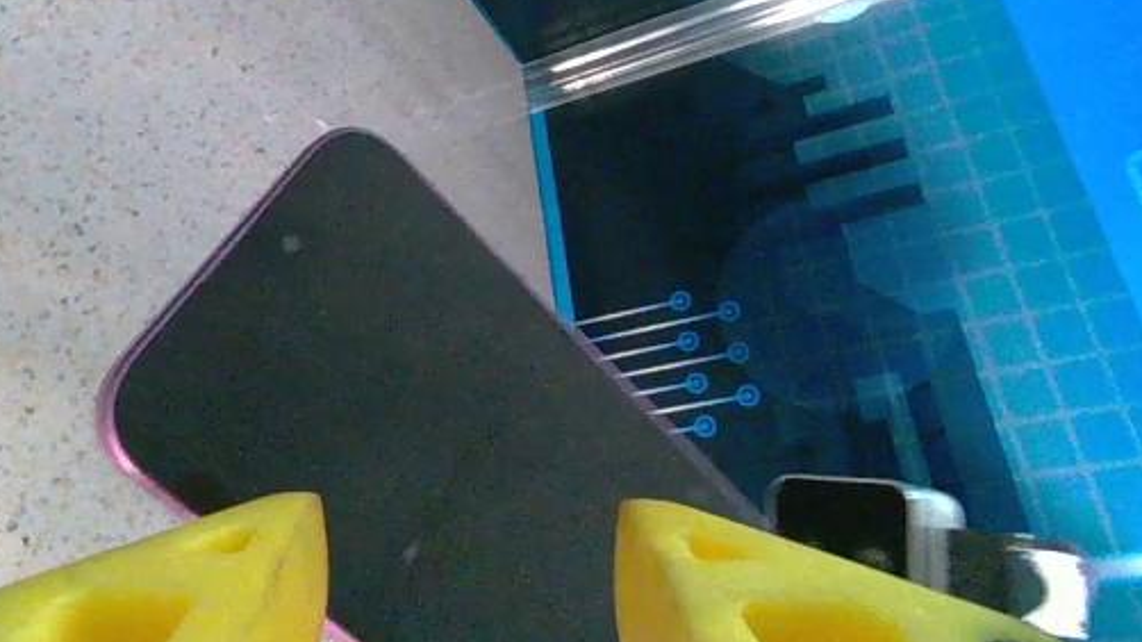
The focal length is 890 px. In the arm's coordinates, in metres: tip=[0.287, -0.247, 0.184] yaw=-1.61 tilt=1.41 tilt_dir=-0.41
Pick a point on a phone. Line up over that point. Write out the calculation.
Phone: pixel (358, 358)
Spot straight below the gripper: left of the image
Error right in the image ≈ 0.020 m
Error up in the image ≈ 0.041 m
Image right, in the arm's axes = (cos(yaw), sin(yaw)) = (cos(-1.61), sin(-1.61)) = (-0.039, -0.999)
Image up, in the arm's axes = (-sin(yaw), cos(yaw)) = (0.999, -0.039)
Move = error right * image right + error up * image up = 0.020 * (-0.039, -0.999) + 0.041 * (0.999, -0.039) = (0.040, -0.022) m
New position = tip + move = (0.287, -0.247) + (0.040, -0.022) = (0.327, -0.269) m
Length of the move = sqrt(0.040^2 + (-0.022)^2) = 0.046 m
Lined up already (within 0.02 m)? 0.046 >= 0.02, so no
